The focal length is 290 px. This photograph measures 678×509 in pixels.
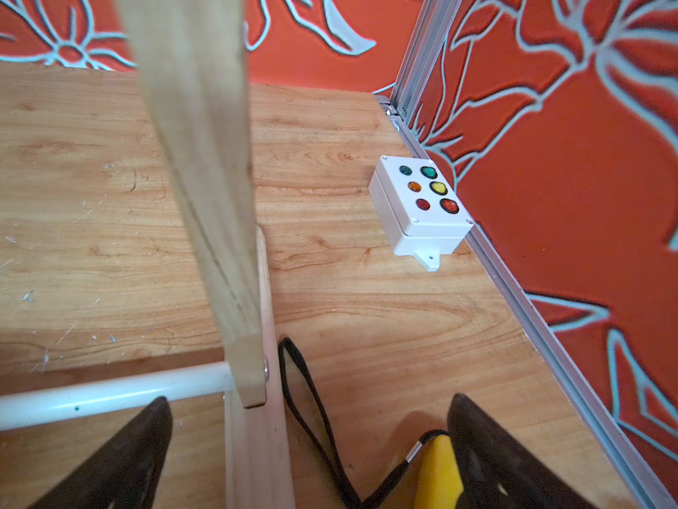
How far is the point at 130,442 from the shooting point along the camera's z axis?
71mm

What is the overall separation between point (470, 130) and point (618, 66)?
141 mm

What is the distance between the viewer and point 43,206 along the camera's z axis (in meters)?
0.190

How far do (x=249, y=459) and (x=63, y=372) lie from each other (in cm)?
10.8

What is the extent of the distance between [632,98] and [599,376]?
0.676ft

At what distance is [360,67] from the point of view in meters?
0.466

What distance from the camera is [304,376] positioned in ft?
0.547

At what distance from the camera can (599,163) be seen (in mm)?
255

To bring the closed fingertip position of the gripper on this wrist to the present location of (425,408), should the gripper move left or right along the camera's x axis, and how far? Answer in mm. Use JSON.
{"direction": "right", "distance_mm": 59}

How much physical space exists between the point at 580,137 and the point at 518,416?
0.733 ft

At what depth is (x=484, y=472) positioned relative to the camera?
0.086 metres

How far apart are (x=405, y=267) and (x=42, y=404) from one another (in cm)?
23.1

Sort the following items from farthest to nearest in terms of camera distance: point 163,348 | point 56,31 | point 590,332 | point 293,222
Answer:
point 56,31
point 590,332
point 293,222
point 163,348

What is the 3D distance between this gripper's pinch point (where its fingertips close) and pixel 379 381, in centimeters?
9.2

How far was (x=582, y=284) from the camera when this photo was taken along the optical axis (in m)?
0.273

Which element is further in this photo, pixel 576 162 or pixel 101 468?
pixel 576 162

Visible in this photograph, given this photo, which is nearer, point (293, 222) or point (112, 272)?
point (112, 272)

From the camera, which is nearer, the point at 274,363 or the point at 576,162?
the point at 274,363

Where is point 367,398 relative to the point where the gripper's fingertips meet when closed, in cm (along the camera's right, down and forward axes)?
(2.5, 2.9, 7.4)

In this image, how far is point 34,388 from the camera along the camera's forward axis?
0.424 feet

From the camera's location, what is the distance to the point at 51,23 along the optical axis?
0.300 m

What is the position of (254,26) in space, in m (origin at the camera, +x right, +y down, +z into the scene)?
(-0.121, -0.299, 0.383)

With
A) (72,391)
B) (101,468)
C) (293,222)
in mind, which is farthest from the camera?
(293,222)

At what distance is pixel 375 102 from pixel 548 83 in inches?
8.13

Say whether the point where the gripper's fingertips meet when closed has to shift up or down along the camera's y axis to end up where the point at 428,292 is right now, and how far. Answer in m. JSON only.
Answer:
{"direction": "up", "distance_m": 0.021}

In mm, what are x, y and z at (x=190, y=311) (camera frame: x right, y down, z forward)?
(-95, 33, 173)

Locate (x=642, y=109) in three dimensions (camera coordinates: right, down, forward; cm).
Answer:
(21.9, -9.9, 22.9)
